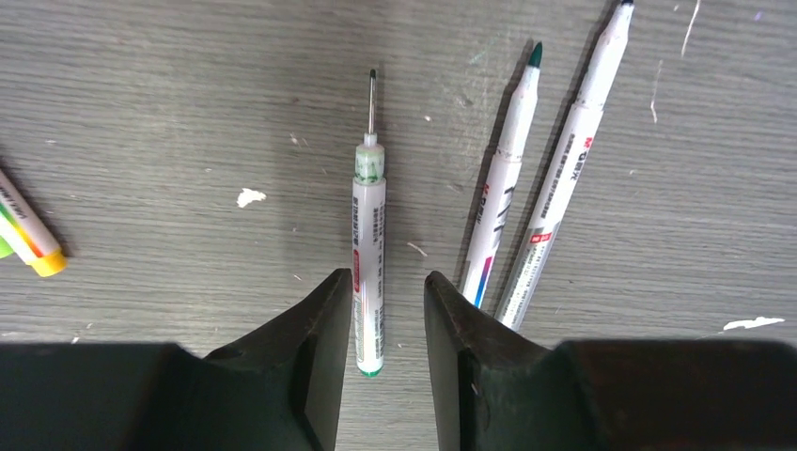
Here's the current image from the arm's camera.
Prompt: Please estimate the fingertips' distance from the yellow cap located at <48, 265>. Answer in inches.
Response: About 4.7 in.

